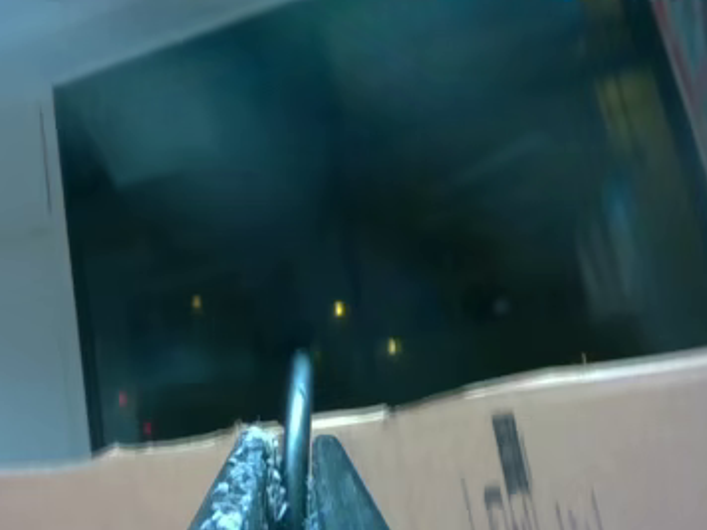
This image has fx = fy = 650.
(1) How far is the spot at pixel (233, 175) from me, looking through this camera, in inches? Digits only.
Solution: 77.4
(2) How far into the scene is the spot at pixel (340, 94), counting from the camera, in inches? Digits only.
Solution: 73.2
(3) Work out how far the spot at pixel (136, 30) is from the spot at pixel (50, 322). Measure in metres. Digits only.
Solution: 1.085
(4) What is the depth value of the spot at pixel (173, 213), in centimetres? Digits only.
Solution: 203.3
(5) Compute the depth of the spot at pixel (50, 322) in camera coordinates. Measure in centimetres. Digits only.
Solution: 228.0
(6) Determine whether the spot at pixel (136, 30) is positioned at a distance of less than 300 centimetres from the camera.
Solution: Yes.
